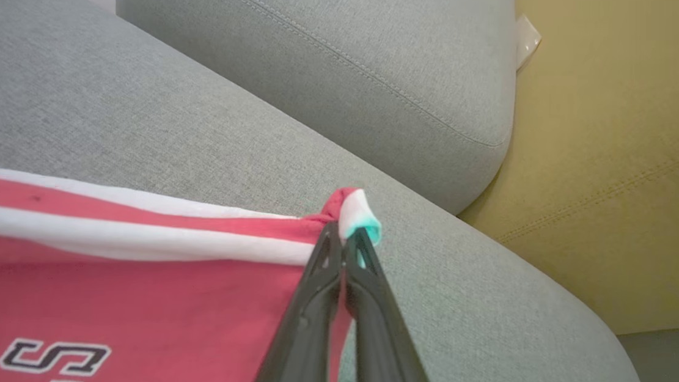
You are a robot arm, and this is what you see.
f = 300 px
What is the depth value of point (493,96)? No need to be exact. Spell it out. four hundred twenty-eight millimetres
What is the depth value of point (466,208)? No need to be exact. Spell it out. four hundred sixty millimetres
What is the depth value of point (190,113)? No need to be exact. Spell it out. one hundred ninety millimetres
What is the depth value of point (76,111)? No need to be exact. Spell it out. one hundred fifty-eight millimetres
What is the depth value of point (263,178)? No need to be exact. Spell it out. one hundred eighty-four millimetres
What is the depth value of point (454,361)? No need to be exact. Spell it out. one hundred sixty-seven millimetres
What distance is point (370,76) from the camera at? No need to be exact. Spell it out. three hundred fifty-six millimetres
